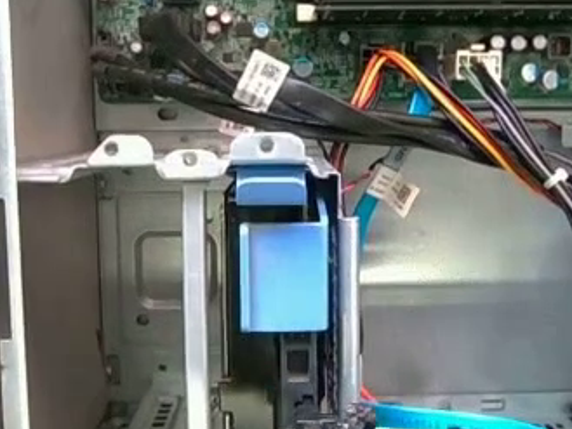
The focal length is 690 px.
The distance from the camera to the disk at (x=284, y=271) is seventeen centimetres.
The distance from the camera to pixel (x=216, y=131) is thirty-one centimetres.
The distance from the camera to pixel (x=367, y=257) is thirty-three centimetres.
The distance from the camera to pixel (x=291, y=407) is eighteen centimetres.
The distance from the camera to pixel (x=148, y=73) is twenty-five centimetres.
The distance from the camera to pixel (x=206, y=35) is twenty-nine centimetres.
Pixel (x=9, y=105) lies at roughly fifteen centimetres from the camera.
